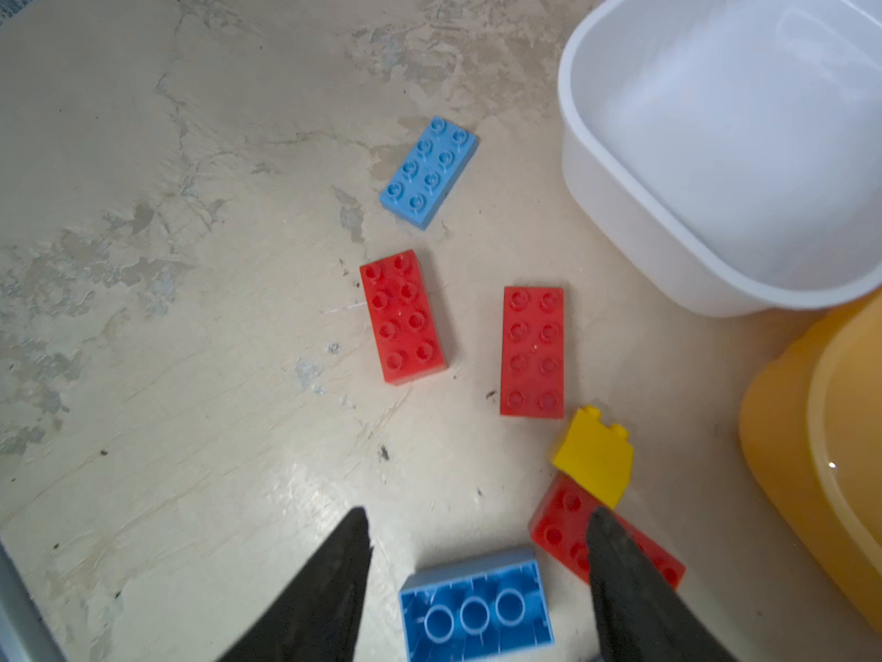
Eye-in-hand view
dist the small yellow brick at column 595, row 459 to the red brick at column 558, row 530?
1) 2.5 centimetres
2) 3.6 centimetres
2
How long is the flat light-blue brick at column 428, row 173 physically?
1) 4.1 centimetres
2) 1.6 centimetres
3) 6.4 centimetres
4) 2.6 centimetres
3
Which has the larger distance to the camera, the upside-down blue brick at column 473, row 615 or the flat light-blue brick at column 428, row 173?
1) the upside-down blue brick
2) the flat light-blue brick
2
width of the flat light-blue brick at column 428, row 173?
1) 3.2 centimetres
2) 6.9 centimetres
1
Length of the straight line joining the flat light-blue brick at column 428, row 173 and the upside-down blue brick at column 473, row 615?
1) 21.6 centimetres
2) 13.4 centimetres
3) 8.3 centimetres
1
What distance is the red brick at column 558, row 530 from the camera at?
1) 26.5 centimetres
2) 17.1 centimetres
2
